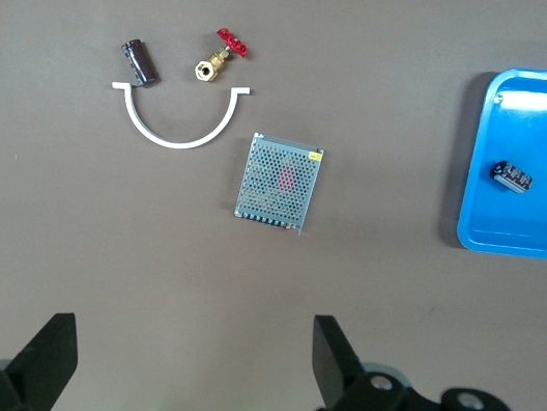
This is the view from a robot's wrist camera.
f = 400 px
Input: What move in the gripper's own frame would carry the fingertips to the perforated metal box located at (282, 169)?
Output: Right: 99 millimeters, up: 48 millimeters and forward: 420 millimeters.
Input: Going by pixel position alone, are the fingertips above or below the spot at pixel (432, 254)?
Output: Below.
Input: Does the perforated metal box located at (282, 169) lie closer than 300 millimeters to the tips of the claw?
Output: No.
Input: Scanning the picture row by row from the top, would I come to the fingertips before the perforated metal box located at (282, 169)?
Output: No.
